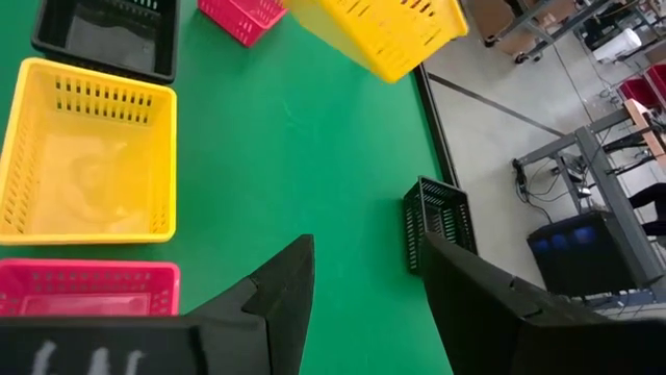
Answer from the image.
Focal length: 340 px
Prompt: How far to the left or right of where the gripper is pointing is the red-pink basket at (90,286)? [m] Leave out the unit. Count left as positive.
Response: 0.208

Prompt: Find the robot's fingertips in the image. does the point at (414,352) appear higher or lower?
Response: Lower.

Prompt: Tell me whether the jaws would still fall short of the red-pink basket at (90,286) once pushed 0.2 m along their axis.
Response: No.

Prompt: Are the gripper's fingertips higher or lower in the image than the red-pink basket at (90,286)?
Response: Higher.

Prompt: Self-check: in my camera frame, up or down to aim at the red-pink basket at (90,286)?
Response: down

